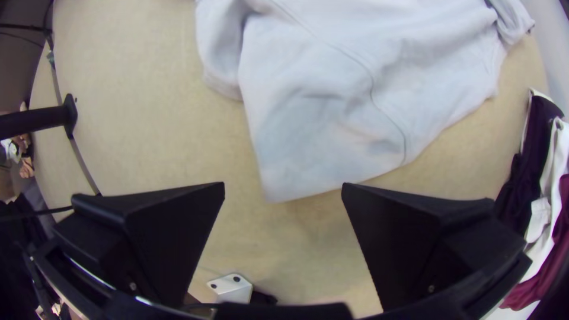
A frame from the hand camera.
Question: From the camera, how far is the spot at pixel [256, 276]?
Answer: 17.9 centimeters.

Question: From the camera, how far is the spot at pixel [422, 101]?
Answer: 14.4 centimeters.

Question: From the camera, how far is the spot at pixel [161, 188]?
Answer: 16.6 centimeters.

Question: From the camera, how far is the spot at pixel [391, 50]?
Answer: 13.9 centimeters.

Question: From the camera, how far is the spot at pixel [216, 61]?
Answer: 14.4 centimeters.

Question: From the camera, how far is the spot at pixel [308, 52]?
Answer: 14.2 centimeters.

